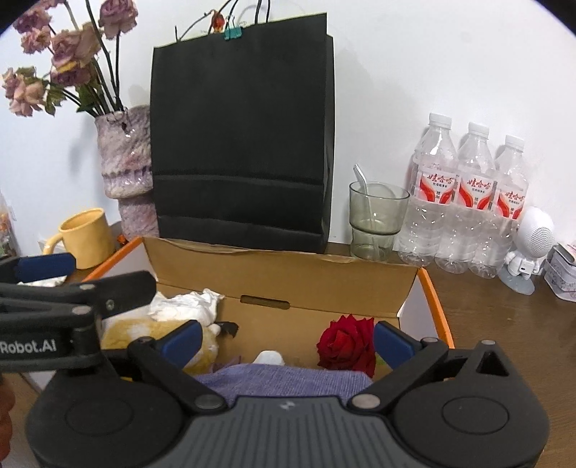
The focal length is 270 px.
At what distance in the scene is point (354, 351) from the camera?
0.202 metres

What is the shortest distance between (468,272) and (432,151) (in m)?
0.207

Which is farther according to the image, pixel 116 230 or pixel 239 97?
pixel 116 230

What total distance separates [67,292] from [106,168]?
38.2 centimetres

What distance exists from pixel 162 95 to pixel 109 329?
0.304 metres

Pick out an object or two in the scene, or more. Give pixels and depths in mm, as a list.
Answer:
- cardboard box (288, 268): 280 mm
- table (504, 324): 264 mm
- purple cloth (284, 380): 151 mm

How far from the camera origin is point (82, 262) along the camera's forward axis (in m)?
0.359

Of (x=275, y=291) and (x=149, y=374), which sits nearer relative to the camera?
(x=149, y=374)

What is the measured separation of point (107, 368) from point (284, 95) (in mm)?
291

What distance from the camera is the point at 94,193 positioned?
0.562 metres

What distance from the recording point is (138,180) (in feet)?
1.219

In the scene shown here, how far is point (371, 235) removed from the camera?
0.356m

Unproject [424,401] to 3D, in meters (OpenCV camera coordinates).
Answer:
(0.033, 0.034, 0.052)

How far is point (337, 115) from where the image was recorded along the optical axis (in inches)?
13.88

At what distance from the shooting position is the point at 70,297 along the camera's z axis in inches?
3.13

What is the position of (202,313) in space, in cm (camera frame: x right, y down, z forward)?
(-8.1, 5.0, 23.6)

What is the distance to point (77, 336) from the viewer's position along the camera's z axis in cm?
6.5
